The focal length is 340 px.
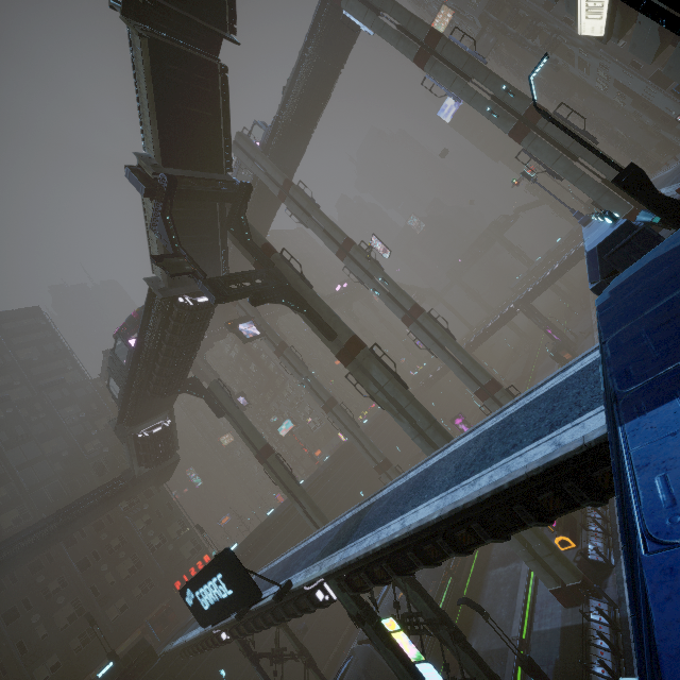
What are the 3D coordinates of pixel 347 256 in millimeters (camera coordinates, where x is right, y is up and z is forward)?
(760, 7957, 32438)

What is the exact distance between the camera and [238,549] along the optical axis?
3691cm

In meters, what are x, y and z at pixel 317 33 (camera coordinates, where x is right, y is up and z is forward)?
(-1.99, 26.72, 29.64)

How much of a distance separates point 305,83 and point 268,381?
179 ft

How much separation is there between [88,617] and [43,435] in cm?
2429

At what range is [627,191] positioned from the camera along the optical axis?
31.2 feet

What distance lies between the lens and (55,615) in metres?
34.4

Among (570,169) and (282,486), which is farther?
(282,486)

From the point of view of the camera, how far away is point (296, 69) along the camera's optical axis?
3127 centimetres

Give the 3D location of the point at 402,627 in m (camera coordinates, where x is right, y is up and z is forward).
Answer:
(2.47, -11.40, 13.48)

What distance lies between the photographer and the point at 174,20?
57.5 ft

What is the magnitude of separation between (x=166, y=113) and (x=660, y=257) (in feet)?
73.7

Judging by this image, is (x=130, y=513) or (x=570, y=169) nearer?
(x=570, y=169)

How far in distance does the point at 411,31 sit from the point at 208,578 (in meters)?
34.9

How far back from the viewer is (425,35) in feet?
78.3

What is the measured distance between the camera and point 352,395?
7788 centimetres

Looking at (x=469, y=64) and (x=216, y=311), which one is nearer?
(x=469, y=64)

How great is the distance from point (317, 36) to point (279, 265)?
73.9 feet

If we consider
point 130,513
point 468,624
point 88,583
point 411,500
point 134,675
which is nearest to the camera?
point 411,500

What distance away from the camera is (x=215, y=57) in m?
20.0

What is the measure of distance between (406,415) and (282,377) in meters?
53.7

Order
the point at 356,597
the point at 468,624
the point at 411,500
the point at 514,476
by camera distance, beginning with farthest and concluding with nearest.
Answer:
the point at 468,624 > the point at 356,597 > the point at 411,500 > the point at 514,476

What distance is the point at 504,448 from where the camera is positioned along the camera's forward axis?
336 inches
